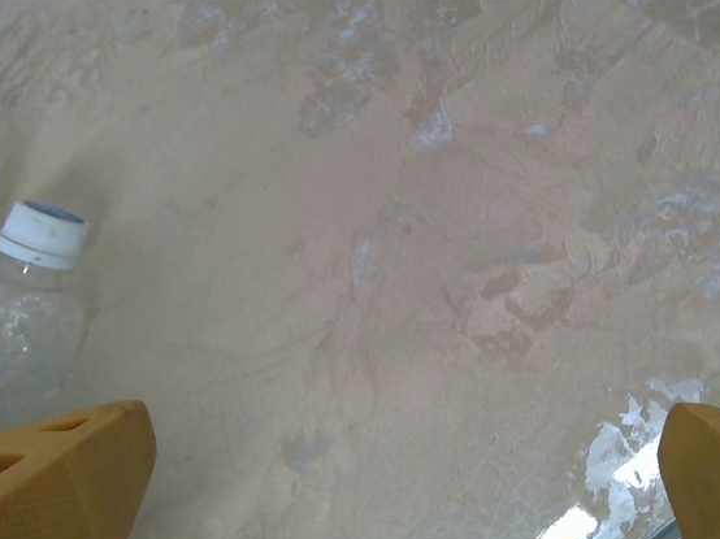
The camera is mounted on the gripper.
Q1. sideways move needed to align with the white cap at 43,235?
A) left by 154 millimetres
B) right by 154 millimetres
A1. A) left by 154 millimetres

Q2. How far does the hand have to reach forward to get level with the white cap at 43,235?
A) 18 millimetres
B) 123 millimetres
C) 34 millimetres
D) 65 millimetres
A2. B) 123 millimetres

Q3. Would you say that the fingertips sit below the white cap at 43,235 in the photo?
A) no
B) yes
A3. B) yes

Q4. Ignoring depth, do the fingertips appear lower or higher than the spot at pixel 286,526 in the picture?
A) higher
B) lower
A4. A) higher

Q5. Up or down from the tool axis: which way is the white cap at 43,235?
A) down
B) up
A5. A) down

